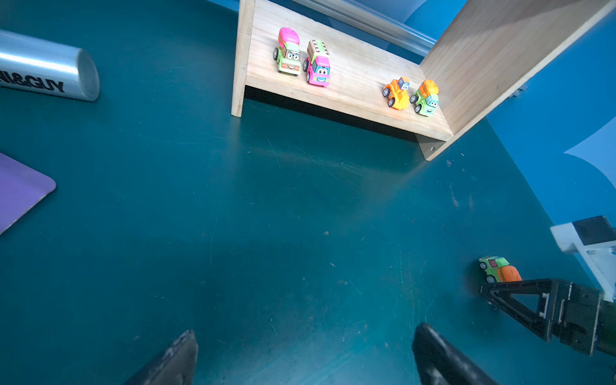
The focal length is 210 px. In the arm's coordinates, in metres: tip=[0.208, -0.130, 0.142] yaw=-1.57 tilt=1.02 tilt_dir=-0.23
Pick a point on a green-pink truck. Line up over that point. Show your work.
Green-pink truck: at (288, 51)
Where the gripper would land: (251, 340)
Offset right in the picture ≈ -0.001 m
Offset up in the picture ≈ 0.292 m
Picture right, in the arm's axes = (cos(yaw), sin(yaw)) = (cos(-1.57), sin(-1.57)) = (0.001, -1.000)
Picture up, in the arm's axes = (-sin(yaw), cos(yaw)) = (1.000, 0.001)
Move = offset right * picture right + offset up * picture up = -0.001 * (0.001, -1.000) + 0.292 * (1.000, 0.001) = (0.292, 0.001) m
Goal = tip + move = (0.208, -0.130) + (0.292, 0.001) = (0.500, -0.129) m
Length of the move = sqrt(0.292^2 + 0.001^2) = 0.292 m
Lined up already (within 0.02 m)? 0.292 >= 0.02, so no
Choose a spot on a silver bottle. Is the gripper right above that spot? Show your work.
Silver bottle: at (47, 66)
Where the gripper would land: (251, 340)
Offset right in the picture ≈ -0.222 m
Offset up in the picture ≈ 0.216 m
Picture right, in the arm's axes = (cos(yaw), sin(yaw)) = (cos(-1.57), sin(-1.57)) = (0.001, -1.000)
Picture up, in the arm's axes = (-sin(yaw), cos(yaw)) = (1.000, 0.001)
Move = offset right * picture right + offset up * picture up = -0.222 * (0.001, -1.000) + 0.216 * (1.000, 0.001) = (0.216, 0.222) m
Goal = tip + move = (0.208, -0.130) + (0.216, 0.222) = (0.424, 0.092) m
Length of the move = sqrt(0.216^2 + 0.222^2) = 0.310 m
Lined up (within 0.02 m)? 0.310 >= 0.02, so no
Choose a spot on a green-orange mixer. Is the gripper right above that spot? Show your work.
Green-orange mixer: at (425, 98)
Where the gripper would land: (251, 340)
Offset right in the picture ≈ 0.235 m
Offset up in the picture ≈ 0.325 m
Picture right, in the arm's axes = (cos(yaw), sin(yaw)) = (cos(-1.57), sin(-1.57)) = (0.001, -1.000)
Picture up, in the arm's axes = (-sin(yaw), cos(yaw)) = (1.000, 0.001)
Move = offset right * picture right + offset up * picture up = 0.235 * (0.001, -1.000) + 0.325 * (1.000, 0.001) = (0.325, -0.235) m
Goal = tip + move = (0.208, -0.130) + (0.325, -0.235) = (0.533, -0.365) m
Length of the move = sqrt(0.325^2 + (-0.235)^2) = 0.401 m
Lined up (within 0.02 m)? 0.401 >= 0.02, so no
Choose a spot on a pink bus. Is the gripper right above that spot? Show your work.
Pink bus: at (318, 63)
Where the gripper would land: (251, 340)
Offset right in the picture ≈ 0.038 m
Offset up in the picture ≈ 0.290 m
Picture right, in the arm's axes = (cos(yaw), sin(yaw)) = (cos(-1.57), sin(-1.57)) = (0.001, -1.000)
Picture up, in the arm's axes = (-sin(yaw), cos(yaw)) = (1.000, 0.001)
Move = offset right * picture right + offset up * picture up = 0.038 * (0.001, -1.000) + 0.290 * (1.000, 0.001) = (0.290, -0.038) m
Goal = tip + move = (0.208, -0.130) + (0.290, -0.038) = (0.498, -0.168) m
Length of the move = sqrt(0.290^2 + (-0.038)^2) = 0.292 m
Lined up (within 0.02 m)? 0.292 >= 0.02, so no
